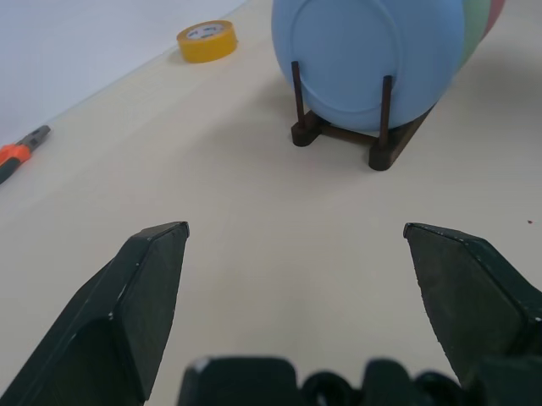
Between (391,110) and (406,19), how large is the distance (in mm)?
75

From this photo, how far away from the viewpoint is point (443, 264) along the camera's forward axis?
8.2cm

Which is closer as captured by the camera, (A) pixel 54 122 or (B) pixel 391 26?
(B) pixel 391 26

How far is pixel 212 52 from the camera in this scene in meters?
0.572

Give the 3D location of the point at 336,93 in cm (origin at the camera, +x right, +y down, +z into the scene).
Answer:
(6.0, -10.2, 30.7)

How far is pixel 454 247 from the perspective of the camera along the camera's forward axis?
0.077m

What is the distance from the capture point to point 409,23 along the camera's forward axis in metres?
0.235

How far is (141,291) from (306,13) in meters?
0.273

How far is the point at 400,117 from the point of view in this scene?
0.293 meters

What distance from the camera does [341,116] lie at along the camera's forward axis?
321 millimetres

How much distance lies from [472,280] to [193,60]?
0.605 metres

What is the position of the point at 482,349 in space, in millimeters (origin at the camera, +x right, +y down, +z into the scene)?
(43, 30, 67)

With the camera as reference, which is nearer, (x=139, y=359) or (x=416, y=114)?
(x=139, y=359)

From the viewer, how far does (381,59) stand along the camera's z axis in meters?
0.261

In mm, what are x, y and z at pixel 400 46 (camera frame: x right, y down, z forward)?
(96, -117, 246)

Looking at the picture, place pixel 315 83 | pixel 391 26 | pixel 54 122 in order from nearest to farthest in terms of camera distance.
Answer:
pixel 391 26
pixel 315 83
pixel 54 122

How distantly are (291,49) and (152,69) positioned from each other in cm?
38.1

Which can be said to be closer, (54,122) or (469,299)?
(469,299)

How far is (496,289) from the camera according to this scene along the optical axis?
0.064 m

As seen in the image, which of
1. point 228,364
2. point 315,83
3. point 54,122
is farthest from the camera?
point 54,122

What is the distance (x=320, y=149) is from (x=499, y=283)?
296mm

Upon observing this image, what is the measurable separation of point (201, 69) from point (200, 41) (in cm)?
5.5

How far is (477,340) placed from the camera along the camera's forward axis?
0.069 metres
